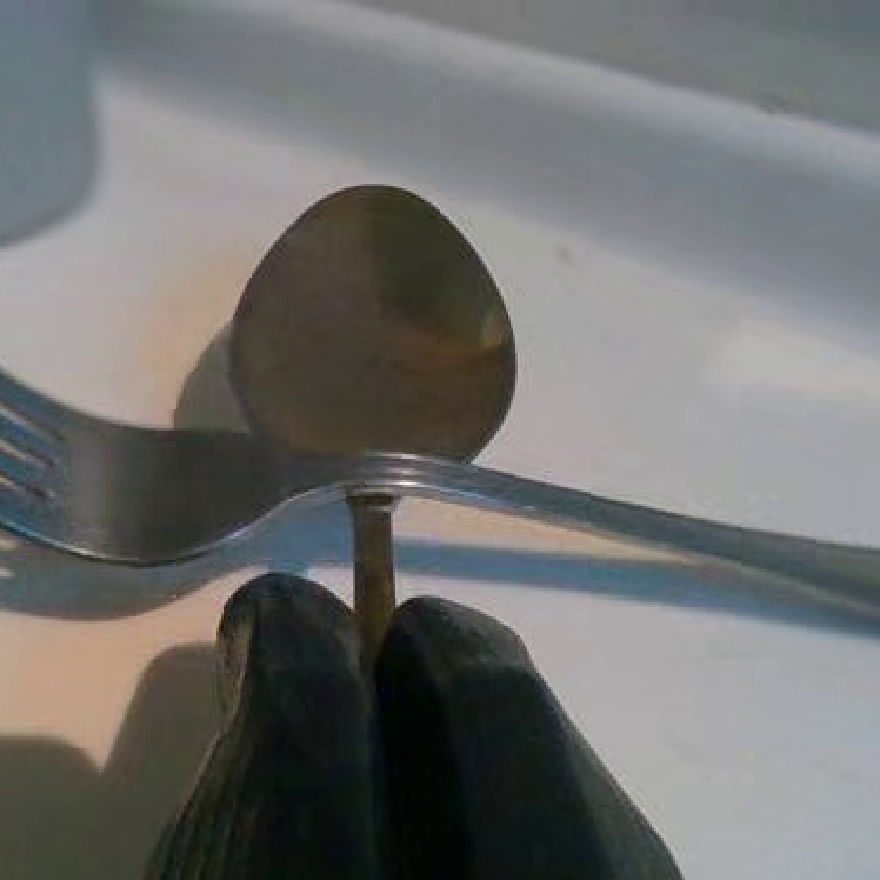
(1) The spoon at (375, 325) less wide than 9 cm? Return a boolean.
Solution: True
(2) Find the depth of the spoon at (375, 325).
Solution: 14 cm.
